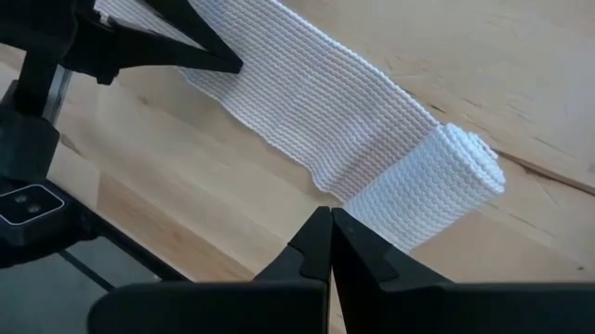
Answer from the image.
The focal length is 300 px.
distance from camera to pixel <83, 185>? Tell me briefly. Maybe 29.2 centimetres.
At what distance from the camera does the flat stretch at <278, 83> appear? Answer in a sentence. The camera is 19.1 centimetres from the flat stretch at <278, 83>.
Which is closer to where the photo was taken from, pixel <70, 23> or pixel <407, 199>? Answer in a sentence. Pixel <70, 23> is nearer.
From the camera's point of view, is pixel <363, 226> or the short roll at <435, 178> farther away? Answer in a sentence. The short roll at <435, 178> is more distant.
